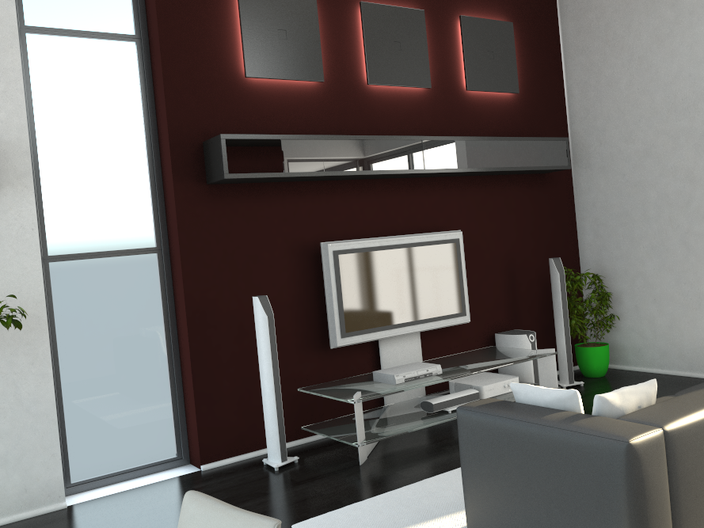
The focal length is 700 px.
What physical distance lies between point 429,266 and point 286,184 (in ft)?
4.60

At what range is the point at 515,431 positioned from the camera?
2.98 metres

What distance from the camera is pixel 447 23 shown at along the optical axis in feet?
20.7

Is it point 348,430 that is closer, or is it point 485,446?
point 485,446

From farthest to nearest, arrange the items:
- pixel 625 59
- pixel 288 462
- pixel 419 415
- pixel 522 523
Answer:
pixel 625 59 → pixel 419 415 → pixel 288 462 → pixel 522 523

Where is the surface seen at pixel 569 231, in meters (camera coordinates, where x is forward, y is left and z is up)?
(7.17, -2.20, 0.33)

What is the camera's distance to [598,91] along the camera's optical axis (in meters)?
6.88

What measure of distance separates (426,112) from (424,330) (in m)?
1.90

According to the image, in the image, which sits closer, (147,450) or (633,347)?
(147,450)

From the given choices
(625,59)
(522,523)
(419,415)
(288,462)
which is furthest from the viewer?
(625,59)

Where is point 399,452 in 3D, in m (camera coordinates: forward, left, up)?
(4.87, -0.33, -1.30)

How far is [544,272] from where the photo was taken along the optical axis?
6.93 metres

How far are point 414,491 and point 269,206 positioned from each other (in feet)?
7.56

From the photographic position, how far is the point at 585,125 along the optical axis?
7.03 m

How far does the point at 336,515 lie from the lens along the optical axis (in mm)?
3799

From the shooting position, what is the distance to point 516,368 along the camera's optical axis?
626cm

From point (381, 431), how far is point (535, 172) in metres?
3.18

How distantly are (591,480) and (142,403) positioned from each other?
321cm

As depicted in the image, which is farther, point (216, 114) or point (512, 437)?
point (216, 114)

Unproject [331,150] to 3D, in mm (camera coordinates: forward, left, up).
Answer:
(5200, 153, 840)

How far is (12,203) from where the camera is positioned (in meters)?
4.22

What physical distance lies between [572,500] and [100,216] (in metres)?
3.46

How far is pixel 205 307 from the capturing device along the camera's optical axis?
4911 mm
